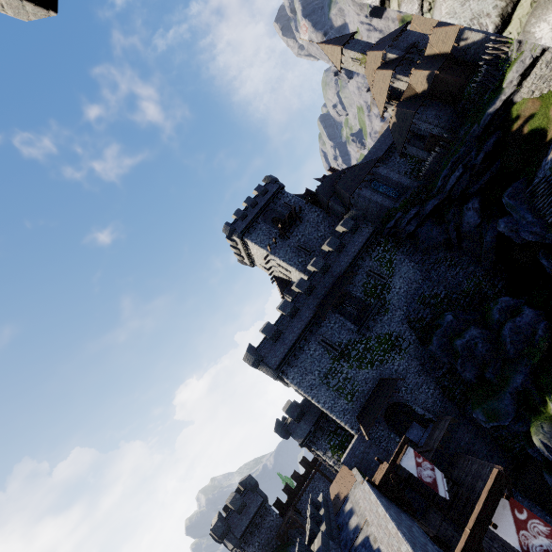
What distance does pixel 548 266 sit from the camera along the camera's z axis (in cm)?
2492

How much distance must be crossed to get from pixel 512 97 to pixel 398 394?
1128 inches

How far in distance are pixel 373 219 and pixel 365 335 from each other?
45.3 feet

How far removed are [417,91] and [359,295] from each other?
89.3 feet

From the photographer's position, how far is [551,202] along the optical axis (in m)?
23.3

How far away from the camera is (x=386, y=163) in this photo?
176 ft

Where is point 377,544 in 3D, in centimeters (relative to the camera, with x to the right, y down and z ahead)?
(466, 1243, 1410)

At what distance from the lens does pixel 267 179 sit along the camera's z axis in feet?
150

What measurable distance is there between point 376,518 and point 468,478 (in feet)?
45.8

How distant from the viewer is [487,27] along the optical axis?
1203 mm

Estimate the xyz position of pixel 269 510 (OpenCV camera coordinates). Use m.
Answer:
(-0.79, 28.64, 36.91)

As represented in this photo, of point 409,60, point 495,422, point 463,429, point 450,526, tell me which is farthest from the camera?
point 409,60

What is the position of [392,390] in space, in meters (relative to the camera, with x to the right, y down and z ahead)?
(10.54, 10.39, 27.75)

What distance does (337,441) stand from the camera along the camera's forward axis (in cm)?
3167

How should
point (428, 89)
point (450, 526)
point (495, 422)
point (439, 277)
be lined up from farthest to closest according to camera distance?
point (428, 89)
point (439, 277)
point (495, 422)
point (450, 526)

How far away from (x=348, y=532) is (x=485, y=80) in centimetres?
3955

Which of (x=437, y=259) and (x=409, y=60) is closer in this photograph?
(x=437, y=259)

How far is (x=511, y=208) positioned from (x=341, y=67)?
39.7 metres

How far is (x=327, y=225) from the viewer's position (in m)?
42.3

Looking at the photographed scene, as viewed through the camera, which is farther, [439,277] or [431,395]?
[439,277]

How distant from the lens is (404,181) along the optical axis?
3673cm

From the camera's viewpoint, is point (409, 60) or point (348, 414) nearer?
point (348, 414)

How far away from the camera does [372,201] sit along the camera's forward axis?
3642cm
